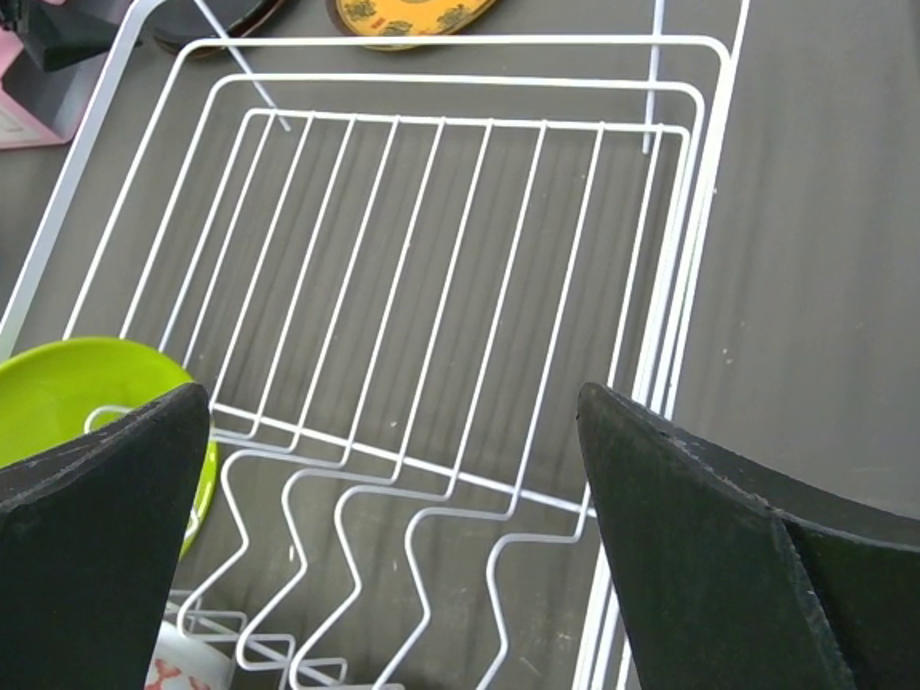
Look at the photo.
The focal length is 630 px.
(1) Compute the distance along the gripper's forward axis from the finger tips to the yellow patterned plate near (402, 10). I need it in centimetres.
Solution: Counting only the direction the gripper points, the yellow patterned plate near (402, 10) is ahead of the jaw tips by 36.4 centimetres.
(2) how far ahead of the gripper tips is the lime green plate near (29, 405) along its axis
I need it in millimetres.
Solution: Depth-wise, along the approach, the lime green plate near (29, 405) lies in front of the fingers by 74 millimetres.
